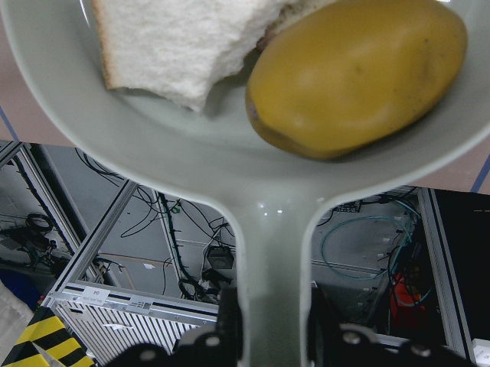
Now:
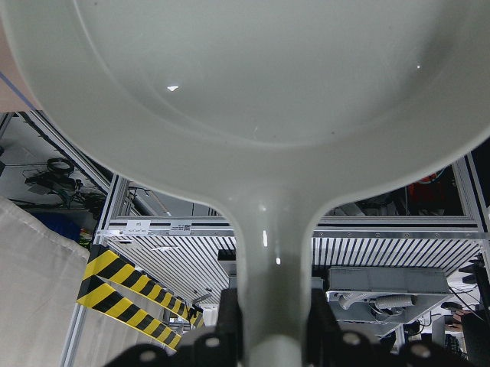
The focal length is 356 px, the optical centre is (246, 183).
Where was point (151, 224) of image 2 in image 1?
[109, 295]
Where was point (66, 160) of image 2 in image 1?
[46, 217]
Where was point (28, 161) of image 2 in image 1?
[8, 212]
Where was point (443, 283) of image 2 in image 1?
out of view
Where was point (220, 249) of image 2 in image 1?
[177, 339]
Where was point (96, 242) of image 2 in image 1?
[44, 304]
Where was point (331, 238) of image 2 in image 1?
hidden
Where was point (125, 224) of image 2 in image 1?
[82, 290]
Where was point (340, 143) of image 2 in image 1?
[291, 161]
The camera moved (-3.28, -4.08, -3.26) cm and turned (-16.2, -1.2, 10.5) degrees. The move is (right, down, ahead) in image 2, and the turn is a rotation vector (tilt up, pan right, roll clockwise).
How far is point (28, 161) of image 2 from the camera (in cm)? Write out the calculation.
In image 1: (8, 212)
Lens distortion: small
Without the rotation = (8, 212) rotated by (16.2, 1.2, -10.5) degrees = (19, 153)
Shift in x = 19 - 28 = -9 px, too small to triangulate
Depth by eye ~ 208.1 cm
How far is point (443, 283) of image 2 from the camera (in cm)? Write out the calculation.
In image 1: out of view, so can't triangulate
Depth by eye ~ 117.8 cm
